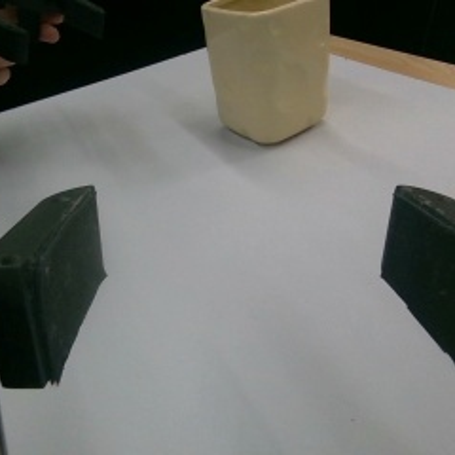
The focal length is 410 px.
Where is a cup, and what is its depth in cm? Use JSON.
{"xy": [268, 35], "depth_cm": 30.0}
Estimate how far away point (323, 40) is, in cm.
32.7
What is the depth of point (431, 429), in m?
0.167
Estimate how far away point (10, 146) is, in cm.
44.3
